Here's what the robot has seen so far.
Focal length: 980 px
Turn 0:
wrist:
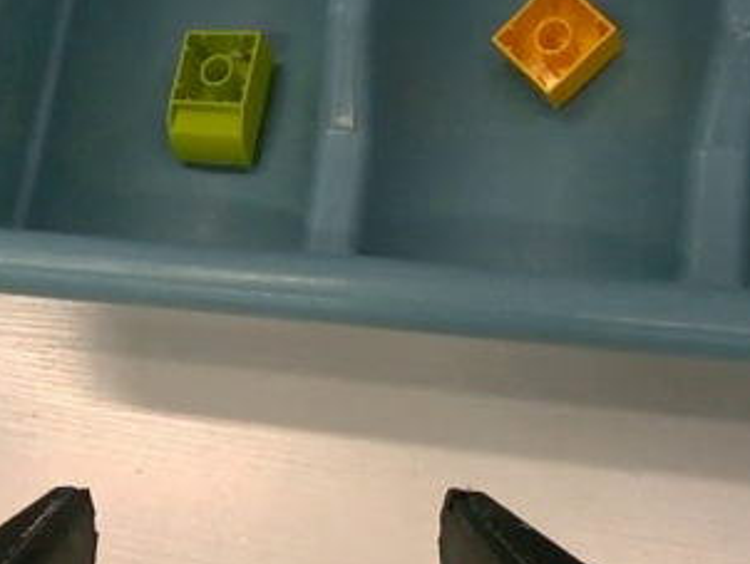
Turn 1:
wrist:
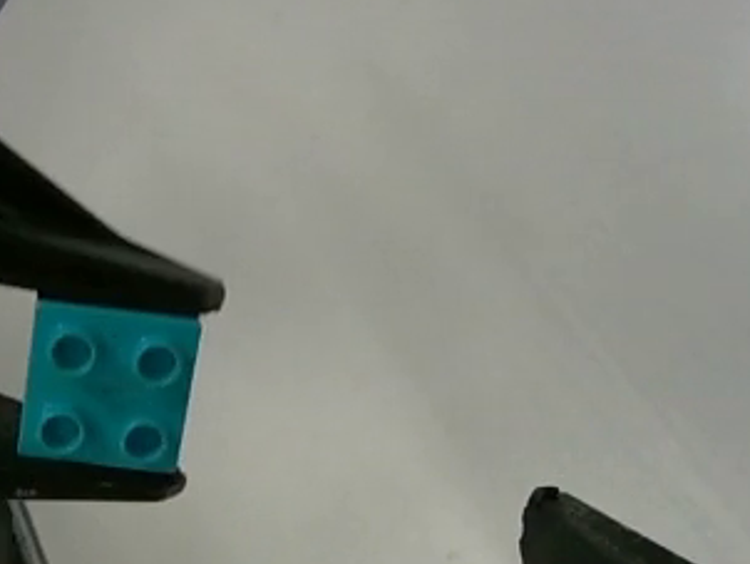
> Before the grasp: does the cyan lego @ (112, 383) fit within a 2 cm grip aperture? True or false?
false
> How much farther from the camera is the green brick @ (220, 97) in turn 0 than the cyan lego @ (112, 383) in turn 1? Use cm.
18.6 cm
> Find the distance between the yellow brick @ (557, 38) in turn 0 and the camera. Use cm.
about 35.8 cm
